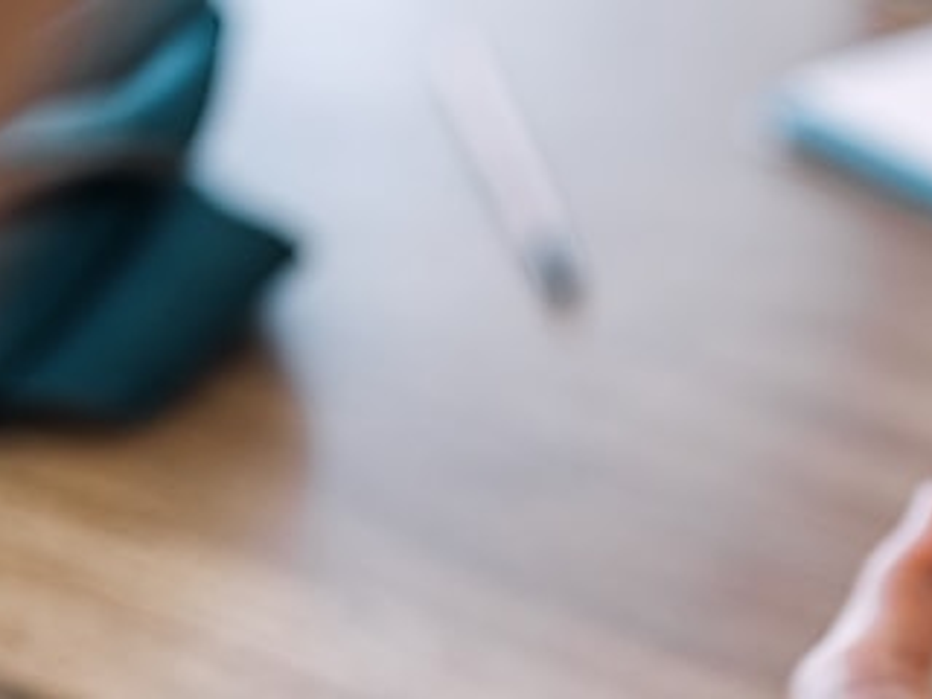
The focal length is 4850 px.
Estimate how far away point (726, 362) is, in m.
1.744
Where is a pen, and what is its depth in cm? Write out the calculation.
Position in the image: (508, 164)
Endpoints: (447, 36), (572, 304)
Apparent size = sqrt((572 - 447)**2 + (304 - 36)**2) = 296 px
Actual size ~ 11.5 cm
Depth = focal length * actual size / apparent size = 4850 * 11.5 / 296 = 188.4 cm
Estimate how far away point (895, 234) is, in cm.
184.9
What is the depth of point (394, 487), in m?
1.654
